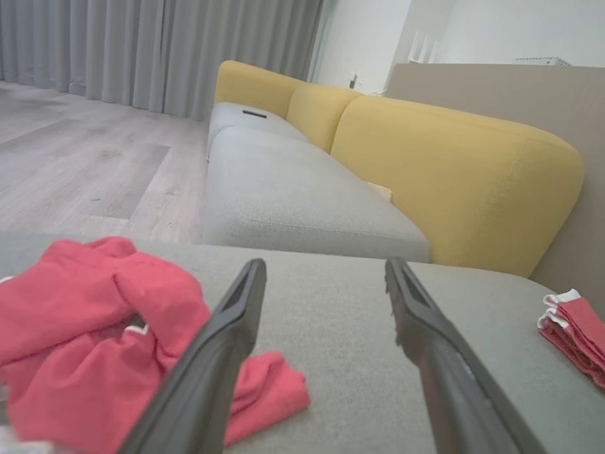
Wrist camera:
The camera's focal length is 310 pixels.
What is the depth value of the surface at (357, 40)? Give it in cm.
about 233.4 centimeters
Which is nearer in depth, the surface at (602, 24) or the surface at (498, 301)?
the surface at (498, 301)
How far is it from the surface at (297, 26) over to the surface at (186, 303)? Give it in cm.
about 382.7 centimeters
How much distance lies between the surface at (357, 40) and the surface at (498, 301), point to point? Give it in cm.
about 241.0 centimeters
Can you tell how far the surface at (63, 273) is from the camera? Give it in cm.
about 25.5 centimeters
